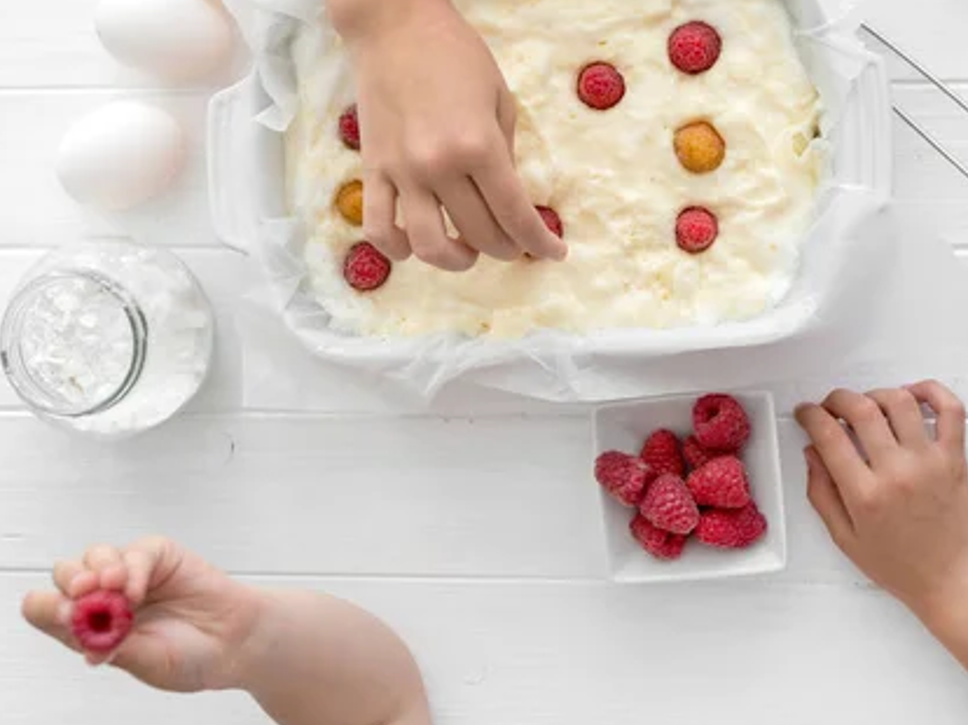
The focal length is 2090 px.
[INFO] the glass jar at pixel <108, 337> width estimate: 3.3 in
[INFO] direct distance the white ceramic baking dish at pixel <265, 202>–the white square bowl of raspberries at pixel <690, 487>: 8.5 in
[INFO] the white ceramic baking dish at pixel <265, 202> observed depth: 34.9 in
